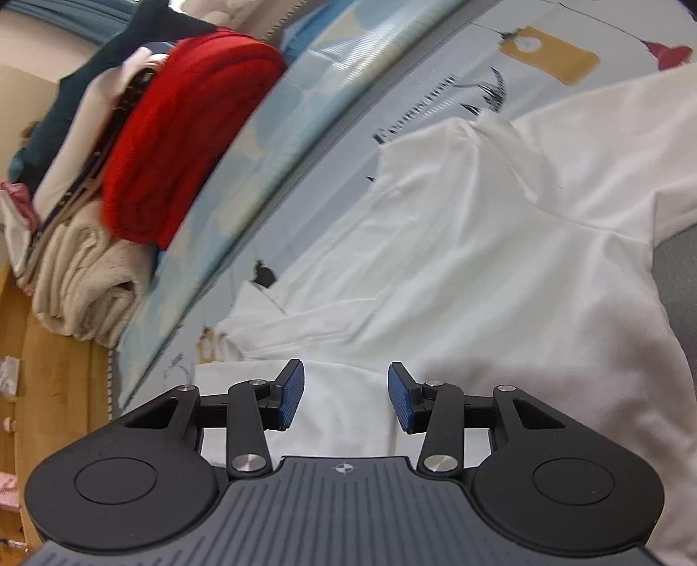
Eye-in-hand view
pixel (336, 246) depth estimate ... 353 mm
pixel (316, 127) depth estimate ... 428 mm
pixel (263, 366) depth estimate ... 374 mm
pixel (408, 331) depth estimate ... 260 mm
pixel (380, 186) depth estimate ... 329 mm
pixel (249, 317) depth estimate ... 422 mm
